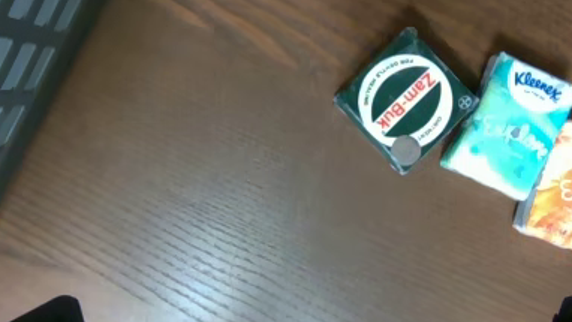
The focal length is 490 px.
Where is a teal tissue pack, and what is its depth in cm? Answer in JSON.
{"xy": [497, 153], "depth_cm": 28.0}
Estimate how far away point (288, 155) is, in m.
0.31
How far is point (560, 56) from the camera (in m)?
0.31
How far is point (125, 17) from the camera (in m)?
0.31
